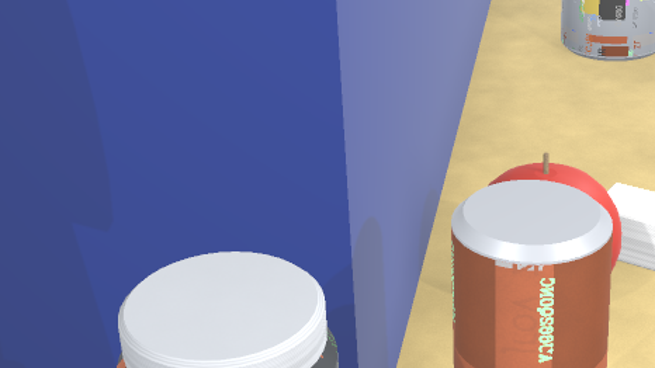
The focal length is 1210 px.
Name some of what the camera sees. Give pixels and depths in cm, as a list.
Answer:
- block [647, 225]: 61.4 cm

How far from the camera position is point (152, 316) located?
0.361 m

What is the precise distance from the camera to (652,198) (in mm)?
633

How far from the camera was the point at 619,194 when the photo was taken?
639 mm

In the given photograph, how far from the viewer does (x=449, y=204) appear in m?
0.696

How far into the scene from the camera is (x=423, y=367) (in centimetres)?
56.2

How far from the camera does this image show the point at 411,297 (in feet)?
1.974

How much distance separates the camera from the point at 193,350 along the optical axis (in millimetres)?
344
